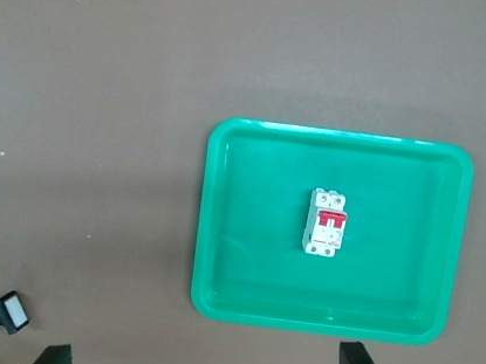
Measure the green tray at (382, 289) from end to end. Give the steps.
Actual size ≈ 33.3 cm
Endpoints: (199, 216), (459, 248)
Size in pixels = √((459 - 199)² + (248 - 216)²) = 262 px
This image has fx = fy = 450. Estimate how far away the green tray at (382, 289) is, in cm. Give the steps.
Distance from the camera = focal length × actual size / size in pixels = 450 × 33.3 / 262 = 57.2 cm
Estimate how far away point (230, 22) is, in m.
0.573
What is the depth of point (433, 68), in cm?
57.1
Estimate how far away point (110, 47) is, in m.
0.581
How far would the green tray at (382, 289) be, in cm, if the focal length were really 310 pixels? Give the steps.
Distance from the camera = focal length × actual size / size in pixels = 310 × 33.3 / 262 = 39.4 cm
